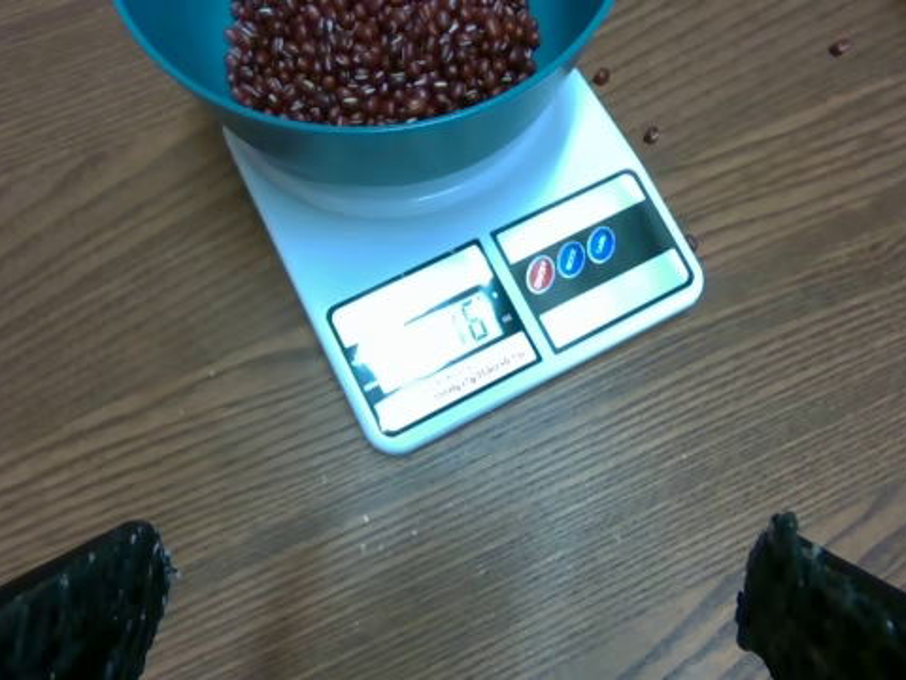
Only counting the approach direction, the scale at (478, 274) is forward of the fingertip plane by 6.4 inches.
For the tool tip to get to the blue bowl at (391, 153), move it 0.9 inches to the left, 1.6 inches up and 4.7 inches forward.
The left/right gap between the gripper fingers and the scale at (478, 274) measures 0.2 inches to the right.
